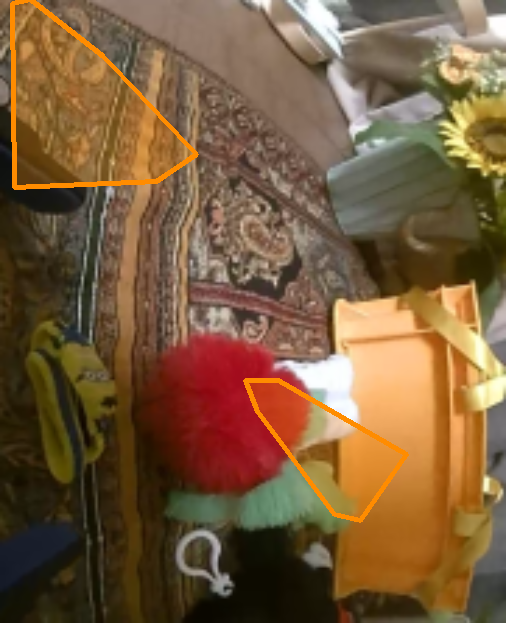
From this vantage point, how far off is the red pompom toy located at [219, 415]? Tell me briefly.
Looks like 6.1 in.
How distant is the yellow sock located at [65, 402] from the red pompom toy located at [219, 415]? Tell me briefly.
Straight line: 2.4 in.
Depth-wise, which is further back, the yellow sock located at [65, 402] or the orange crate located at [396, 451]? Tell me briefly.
It's the orange crate.
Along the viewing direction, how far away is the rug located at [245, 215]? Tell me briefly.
It's roughly 11.3 in from the lens.
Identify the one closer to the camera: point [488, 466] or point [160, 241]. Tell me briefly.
Point [160, 241] is the nearer one.
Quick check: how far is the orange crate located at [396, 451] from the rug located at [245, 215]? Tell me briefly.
They're about 9.1 in apart.
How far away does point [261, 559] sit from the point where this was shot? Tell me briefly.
Point [261, 559] sits about 7.9 in away.
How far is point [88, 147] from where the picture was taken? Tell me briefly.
Depth: 6.9 in.
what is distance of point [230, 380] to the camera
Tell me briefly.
Point [230, 380] sits about 6.3 in away.
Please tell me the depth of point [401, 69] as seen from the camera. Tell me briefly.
Somewhere near 23.8 in.
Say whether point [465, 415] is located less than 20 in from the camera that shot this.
yes
